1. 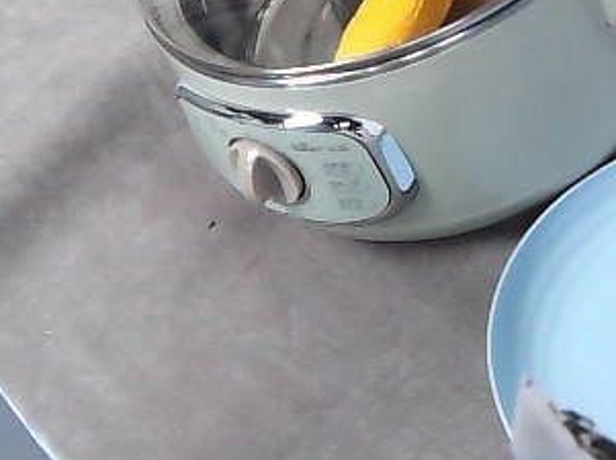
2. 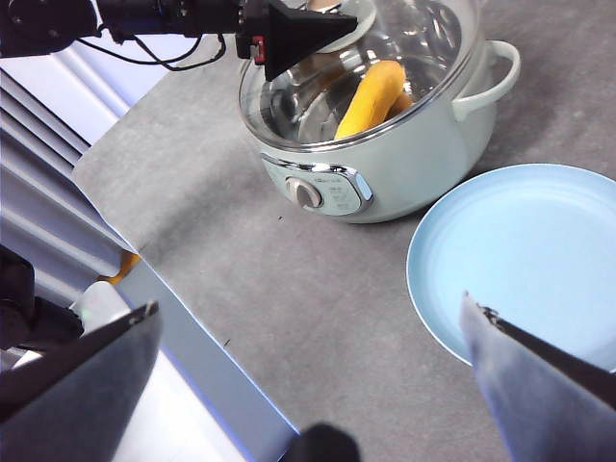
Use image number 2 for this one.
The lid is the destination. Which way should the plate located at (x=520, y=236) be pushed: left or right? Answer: Left.
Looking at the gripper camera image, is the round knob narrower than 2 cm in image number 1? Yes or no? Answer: No.
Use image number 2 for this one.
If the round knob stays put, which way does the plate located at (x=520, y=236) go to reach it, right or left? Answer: Left.
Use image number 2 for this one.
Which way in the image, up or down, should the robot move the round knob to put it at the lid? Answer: Up.
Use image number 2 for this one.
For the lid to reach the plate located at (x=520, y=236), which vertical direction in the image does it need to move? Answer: Down.
